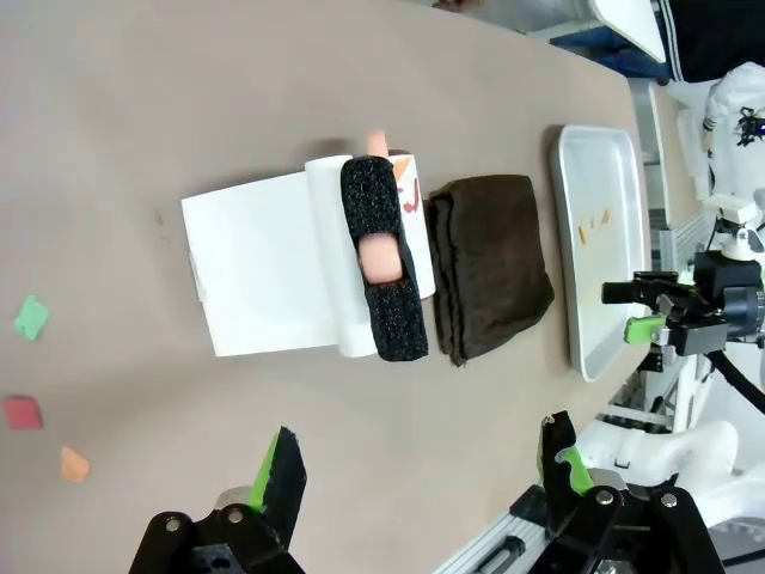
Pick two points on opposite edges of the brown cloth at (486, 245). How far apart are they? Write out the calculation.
Actual size: about 17.5 cm
Edge pixels: (477, 177), (500, 345)
Apparent size = sqrt((500 - 477)^2 + (345 - 177)^2) = 170 px
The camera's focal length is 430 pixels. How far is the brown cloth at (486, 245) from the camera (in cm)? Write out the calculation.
Distance = focal length * actual size / apparent size = 430 * 17.5 / 170 = 44.3 cm
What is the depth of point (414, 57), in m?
0.36
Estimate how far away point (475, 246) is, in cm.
40.7
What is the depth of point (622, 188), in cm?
67.4
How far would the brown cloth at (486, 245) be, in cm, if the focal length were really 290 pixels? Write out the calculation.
Distance = focal length * actual size / apparent size = 290 * 17.5 / 170 = 29.9 cm
